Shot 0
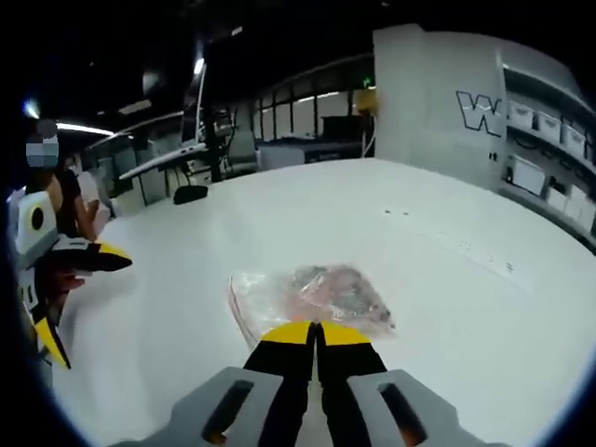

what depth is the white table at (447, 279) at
17.1 cm
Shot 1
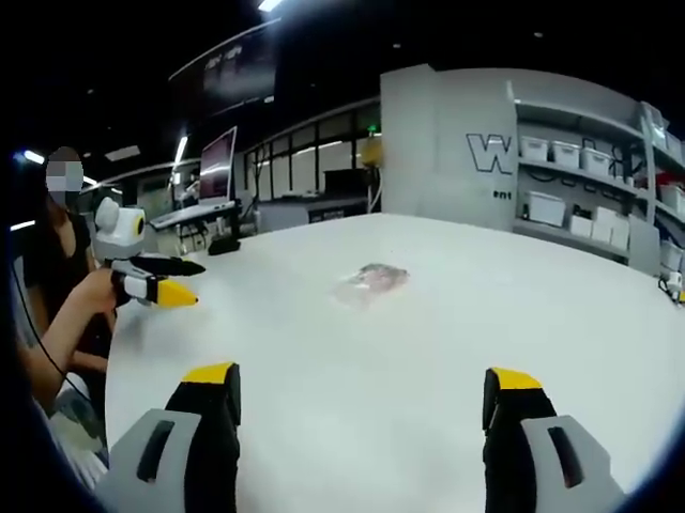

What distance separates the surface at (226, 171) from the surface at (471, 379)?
74.6 cm
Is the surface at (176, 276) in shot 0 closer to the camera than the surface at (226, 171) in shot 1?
yep
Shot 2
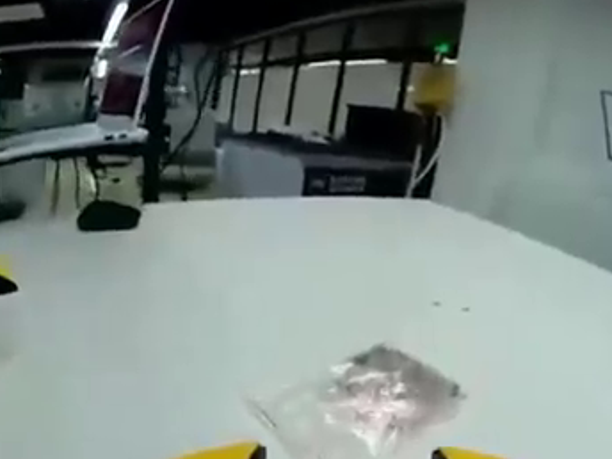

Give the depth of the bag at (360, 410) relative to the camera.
21.7 cm
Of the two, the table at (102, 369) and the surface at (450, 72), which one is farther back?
the surface at (450, 72)
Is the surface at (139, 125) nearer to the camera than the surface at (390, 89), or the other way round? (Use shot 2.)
the surface at (139, 125)
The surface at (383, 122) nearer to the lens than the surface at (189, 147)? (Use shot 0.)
nope
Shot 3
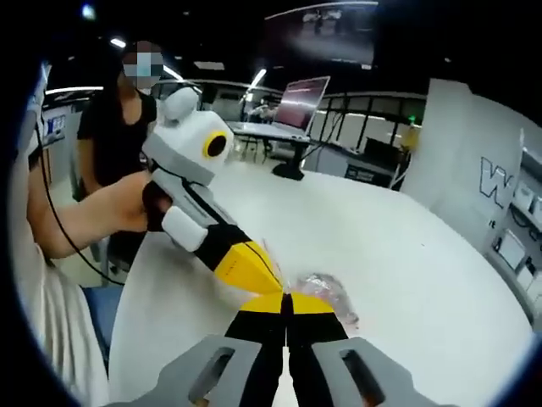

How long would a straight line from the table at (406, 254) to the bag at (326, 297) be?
25.4 cm
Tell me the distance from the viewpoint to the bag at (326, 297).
18.5 cm
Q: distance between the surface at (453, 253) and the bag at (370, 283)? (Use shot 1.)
26.9 cm
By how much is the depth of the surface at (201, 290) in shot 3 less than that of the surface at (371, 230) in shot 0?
11.2 cm
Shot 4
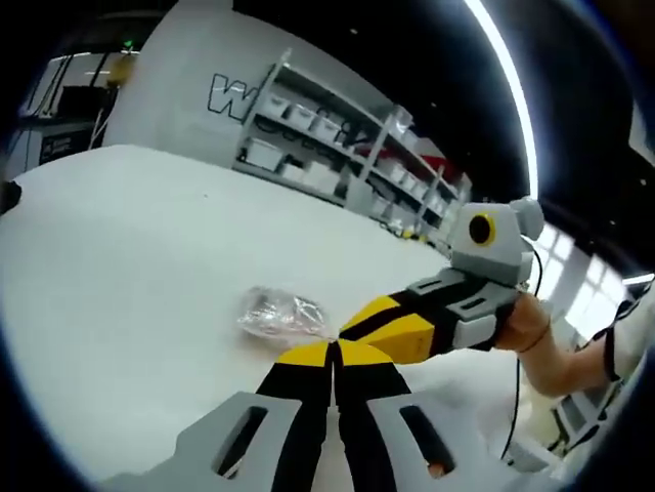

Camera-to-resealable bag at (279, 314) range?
15.7 cm
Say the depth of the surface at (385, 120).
235.6 cm
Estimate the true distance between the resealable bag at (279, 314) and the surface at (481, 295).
15.4 cm
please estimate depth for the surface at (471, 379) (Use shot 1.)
16.5 cm
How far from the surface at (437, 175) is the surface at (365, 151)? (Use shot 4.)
132.8 cm
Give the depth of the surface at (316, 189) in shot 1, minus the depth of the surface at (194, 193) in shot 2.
115.4 cm
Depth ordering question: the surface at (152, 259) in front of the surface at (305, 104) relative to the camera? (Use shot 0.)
yep
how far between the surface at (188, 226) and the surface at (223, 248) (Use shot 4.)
7.1 cm
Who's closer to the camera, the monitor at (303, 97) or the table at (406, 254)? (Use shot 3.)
the table
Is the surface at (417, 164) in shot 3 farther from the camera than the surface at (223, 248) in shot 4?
yep
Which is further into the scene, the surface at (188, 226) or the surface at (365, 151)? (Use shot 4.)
the surface at (365, 151)
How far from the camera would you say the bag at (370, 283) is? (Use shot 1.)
36.1 cm
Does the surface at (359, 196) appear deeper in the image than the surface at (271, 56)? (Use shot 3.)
nope
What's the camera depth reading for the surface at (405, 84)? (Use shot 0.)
168.1 cm
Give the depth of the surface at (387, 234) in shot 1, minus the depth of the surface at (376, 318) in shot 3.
53.7 cm
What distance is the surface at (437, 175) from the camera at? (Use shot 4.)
308.5 cm
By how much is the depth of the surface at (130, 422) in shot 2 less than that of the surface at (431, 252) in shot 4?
100.6 cm
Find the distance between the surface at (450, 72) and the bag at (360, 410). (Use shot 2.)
266.0 cm
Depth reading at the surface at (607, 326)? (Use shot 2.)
37.0 cm
